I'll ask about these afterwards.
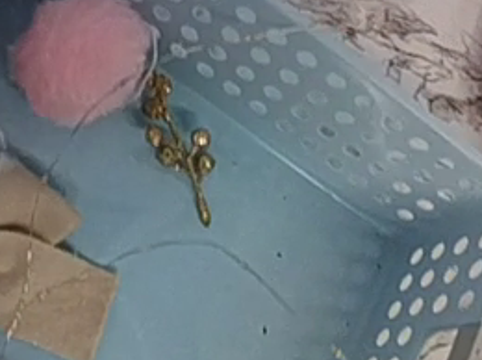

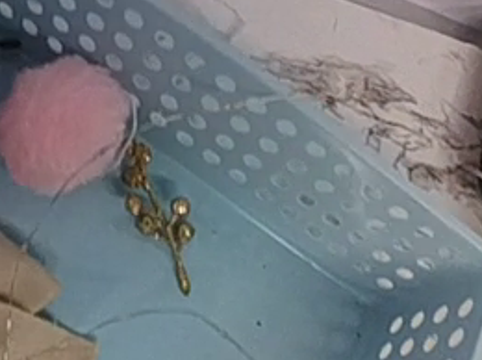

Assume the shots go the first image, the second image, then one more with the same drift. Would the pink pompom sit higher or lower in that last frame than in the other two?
lower
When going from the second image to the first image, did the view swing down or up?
down
